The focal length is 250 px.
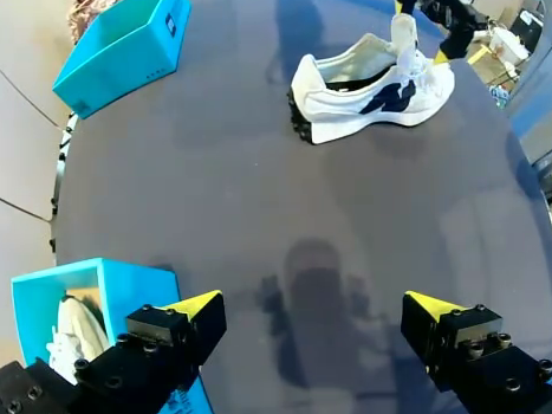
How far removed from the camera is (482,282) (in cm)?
25.1

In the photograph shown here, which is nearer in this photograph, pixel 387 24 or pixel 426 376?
pixel 426 376

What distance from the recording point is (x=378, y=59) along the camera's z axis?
295 millimetres

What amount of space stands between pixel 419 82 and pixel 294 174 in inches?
9.08

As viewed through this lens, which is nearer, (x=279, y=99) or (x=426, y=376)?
(x=426, y=376)

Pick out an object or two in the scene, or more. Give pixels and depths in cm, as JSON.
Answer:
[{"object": "tongue", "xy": [404, 40], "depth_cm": 23.3}]

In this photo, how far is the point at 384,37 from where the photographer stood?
1.354 ft

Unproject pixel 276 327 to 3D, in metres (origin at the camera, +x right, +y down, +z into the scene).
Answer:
(-0.004, 0.148, 0.285)

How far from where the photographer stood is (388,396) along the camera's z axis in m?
0.232

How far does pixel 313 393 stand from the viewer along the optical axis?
251 mm

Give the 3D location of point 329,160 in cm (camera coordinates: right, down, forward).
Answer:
(7.4, -6.5, 34.0)

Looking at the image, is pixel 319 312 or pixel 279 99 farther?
pixel 279 99

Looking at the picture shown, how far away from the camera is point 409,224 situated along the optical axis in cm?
29.6

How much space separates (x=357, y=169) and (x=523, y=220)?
307 mm

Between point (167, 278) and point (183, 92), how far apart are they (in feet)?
1.107

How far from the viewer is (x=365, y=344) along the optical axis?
0.855ft

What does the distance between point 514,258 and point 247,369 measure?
0.425m

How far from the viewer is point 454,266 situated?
267mm
